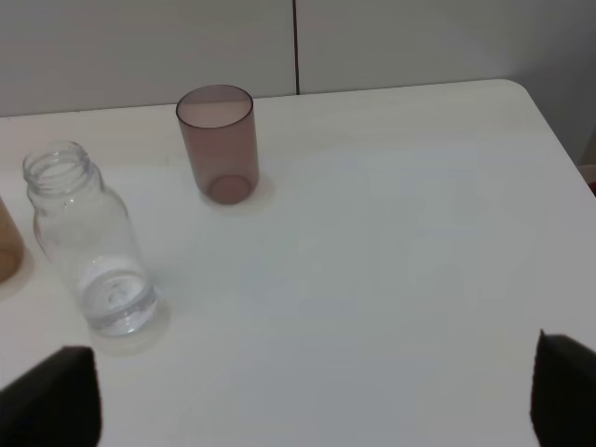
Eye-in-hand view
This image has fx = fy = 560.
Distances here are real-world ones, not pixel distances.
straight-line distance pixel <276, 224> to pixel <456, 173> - 7 inches.
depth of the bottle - 15 inches.
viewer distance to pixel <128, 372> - 17 inches.
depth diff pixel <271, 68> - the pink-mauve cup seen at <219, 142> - 7 inches.
